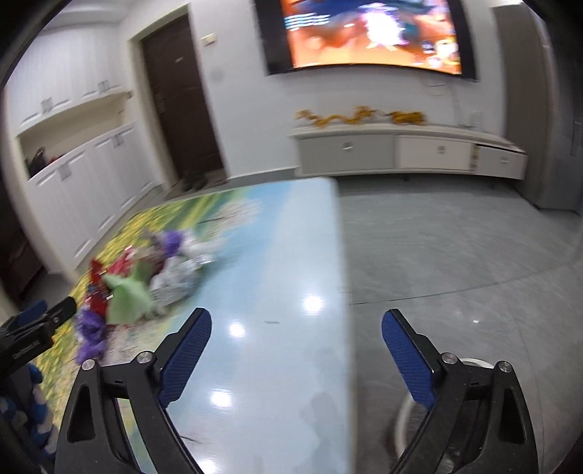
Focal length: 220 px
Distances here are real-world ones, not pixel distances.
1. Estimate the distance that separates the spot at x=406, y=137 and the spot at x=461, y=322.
Approximately 1.071 meters
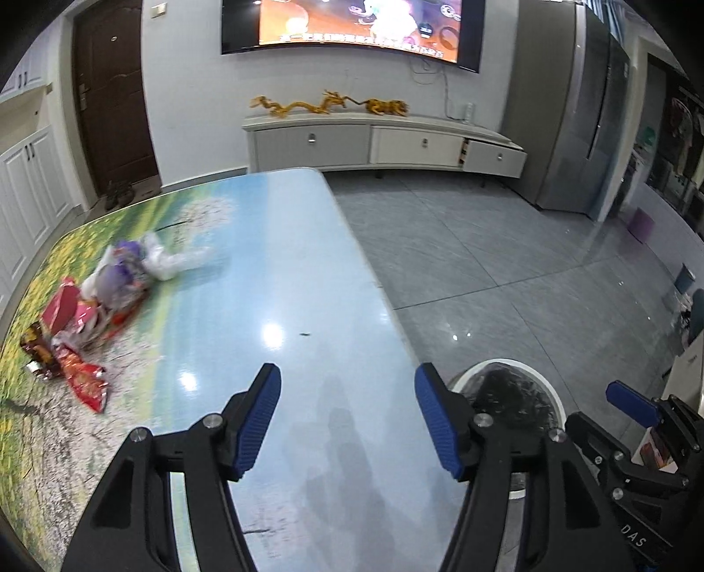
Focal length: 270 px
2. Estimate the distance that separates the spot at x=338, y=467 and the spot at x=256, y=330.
Approximately 0.119 meters
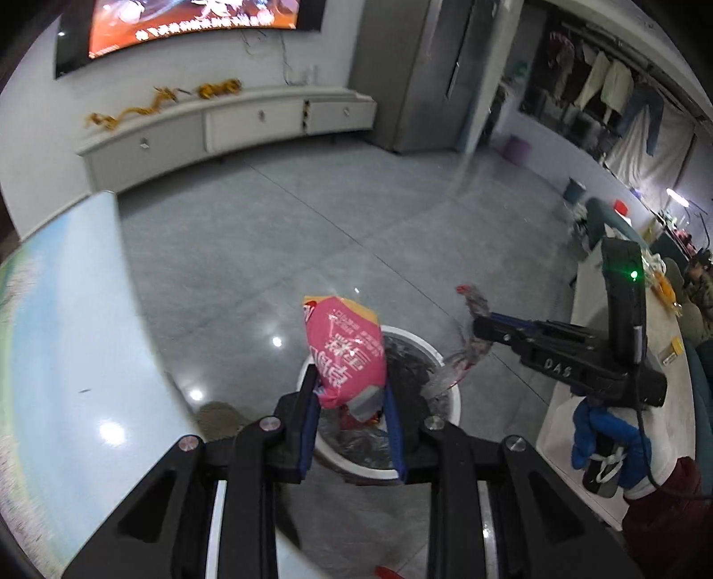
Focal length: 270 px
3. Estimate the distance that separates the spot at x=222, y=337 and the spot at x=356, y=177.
Approximately 1.108 meters
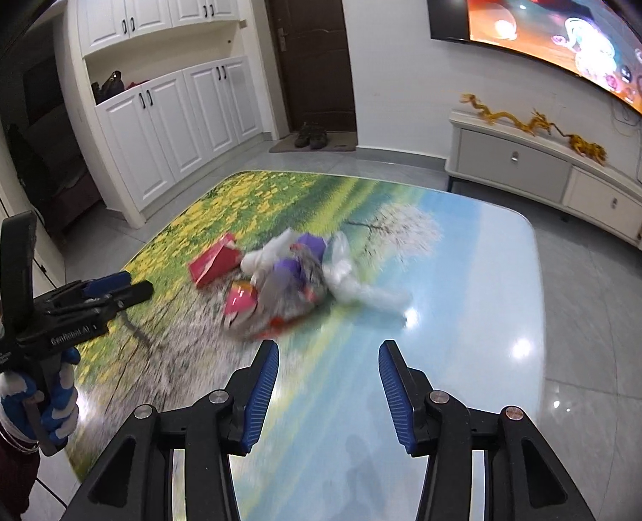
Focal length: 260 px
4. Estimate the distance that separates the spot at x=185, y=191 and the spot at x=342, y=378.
Approximately 2.032 meters
